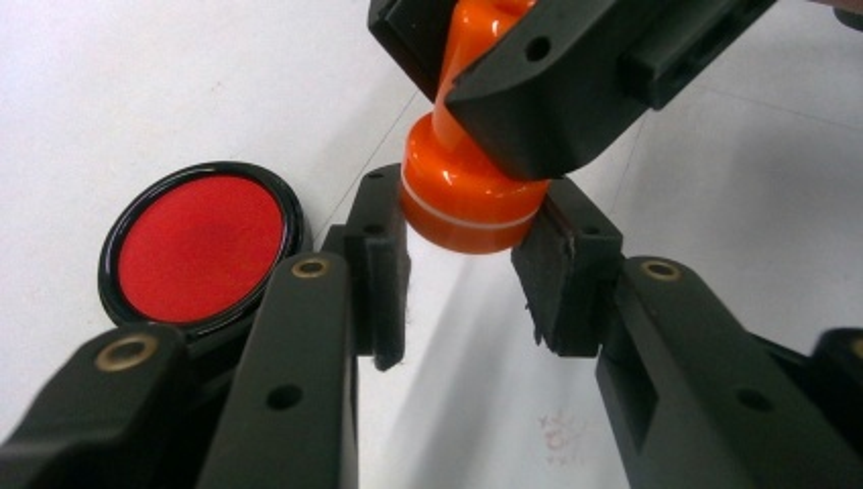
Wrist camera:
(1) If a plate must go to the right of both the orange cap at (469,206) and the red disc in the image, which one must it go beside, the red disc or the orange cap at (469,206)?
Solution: the orange cap
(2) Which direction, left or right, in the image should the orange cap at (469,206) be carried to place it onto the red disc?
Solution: left
